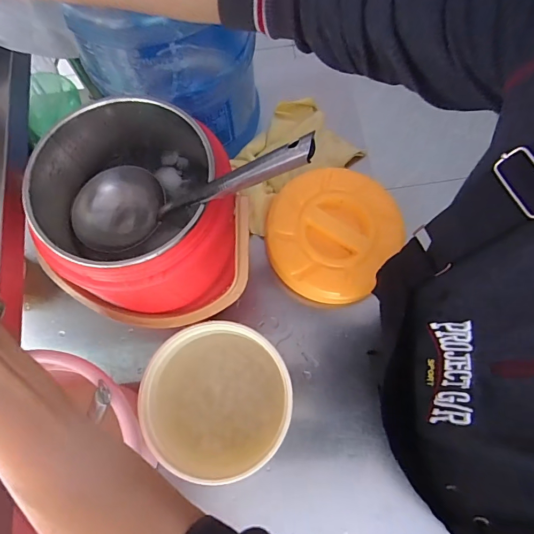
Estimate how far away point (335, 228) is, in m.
0.653
